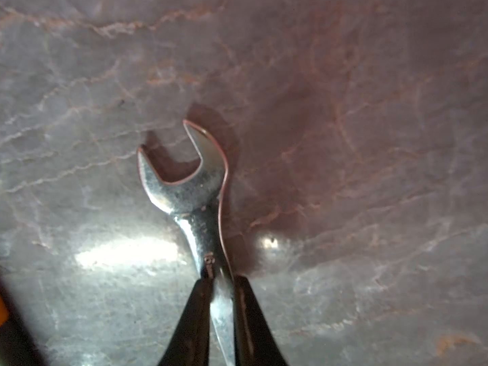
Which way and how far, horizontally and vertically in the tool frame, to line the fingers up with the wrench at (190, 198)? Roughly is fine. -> 1 cm to the left, then 4 cm up
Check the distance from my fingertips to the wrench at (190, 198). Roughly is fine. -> 4 cm
